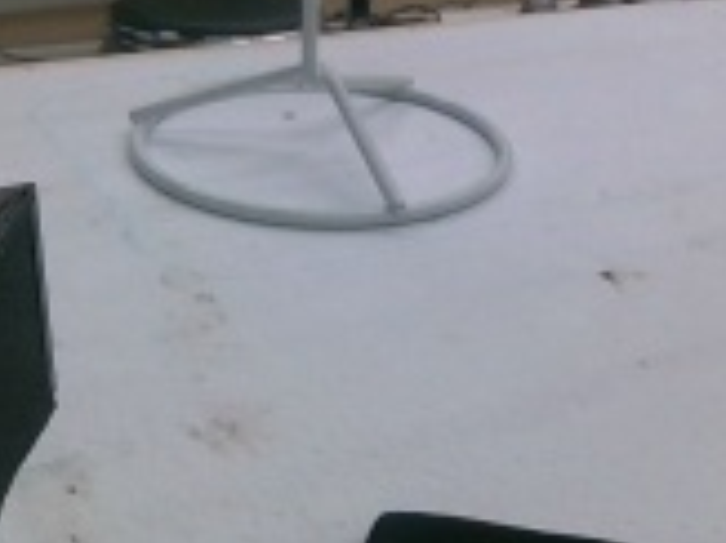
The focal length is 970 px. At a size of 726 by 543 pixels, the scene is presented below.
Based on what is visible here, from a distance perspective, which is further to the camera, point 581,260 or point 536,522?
point 581,260

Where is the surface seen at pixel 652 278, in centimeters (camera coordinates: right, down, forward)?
(8.3, 0.2, 28.1)

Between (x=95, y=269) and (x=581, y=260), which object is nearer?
(x=95, y=269)

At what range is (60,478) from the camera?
193 millimetres

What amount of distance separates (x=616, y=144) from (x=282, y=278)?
16.9 cm

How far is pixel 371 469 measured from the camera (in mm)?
202

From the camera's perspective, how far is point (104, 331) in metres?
0.240

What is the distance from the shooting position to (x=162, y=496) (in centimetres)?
19.1

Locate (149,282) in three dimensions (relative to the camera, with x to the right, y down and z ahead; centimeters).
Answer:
(-5.8, 0.3, 26.2)

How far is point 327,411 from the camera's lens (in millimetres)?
218

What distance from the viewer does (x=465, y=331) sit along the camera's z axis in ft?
0.824

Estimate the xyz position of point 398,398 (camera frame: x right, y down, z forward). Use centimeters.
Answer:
(0.8, 2.9, 22.4)

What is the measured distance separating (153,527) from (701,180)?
0.796 ft

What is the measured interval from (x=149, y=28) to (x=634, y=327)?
113.6 cm

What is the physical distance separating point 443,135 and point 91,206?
140 mm

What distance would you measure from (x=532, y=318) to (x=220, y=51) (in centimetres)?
25.3

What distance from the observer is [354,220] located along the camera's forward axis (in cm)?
29.7

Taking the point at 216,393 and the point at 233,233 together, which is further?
the point at 233,233

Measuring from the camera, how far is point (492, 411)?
0.222m

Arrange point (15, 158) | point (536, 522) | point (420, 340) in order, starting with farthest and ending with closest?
point (15, 158) → point (420, 340) → point (536, 522)

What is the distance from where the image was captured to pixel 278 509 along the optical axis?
0.190m

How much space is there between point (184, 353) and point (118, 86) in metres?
0.203

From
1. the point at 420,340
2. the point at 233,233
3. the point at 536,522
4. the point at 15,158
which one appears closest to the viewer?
the point at 536,522
